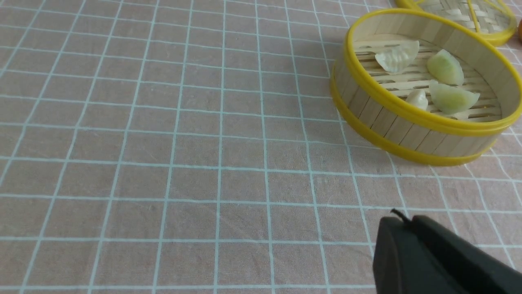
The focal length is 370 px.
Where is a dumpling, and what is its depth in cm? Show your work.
Position in the image: (445, 67)
Edge pixels: (432, 55), (461, 84)
Size in the image = √((461 - 432)² + (84 - 55)²) = 41 px
Actual size ≈ 5.2 cm
Depth = focal length · actual size / size in the image = 370 · 5.2 / 41 = 46.9 cm
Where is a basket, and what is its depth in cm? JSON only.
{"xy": [408, 112], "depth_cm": 37.4}
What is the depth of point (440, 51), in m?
0.48
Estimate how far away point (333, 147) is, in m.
0.41
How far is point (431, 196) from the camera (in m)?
0.39
